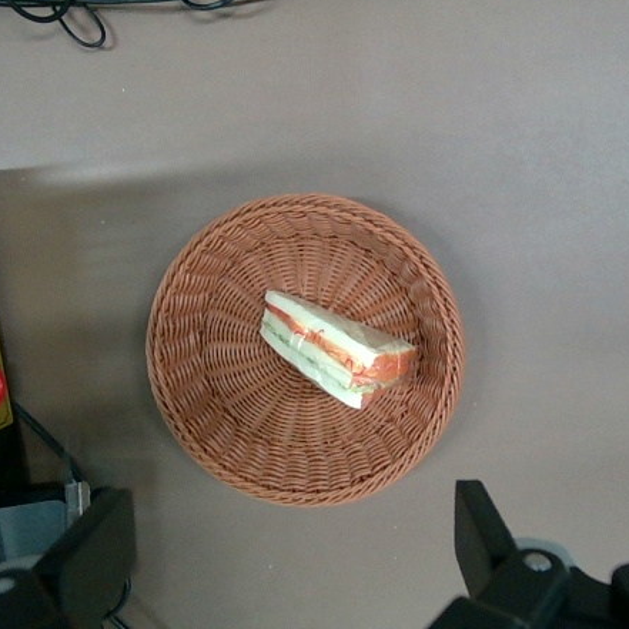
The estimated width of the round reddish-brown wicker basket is twenty-nine centimetres.
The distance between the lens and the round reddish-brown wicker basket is fifty-five centimetres.
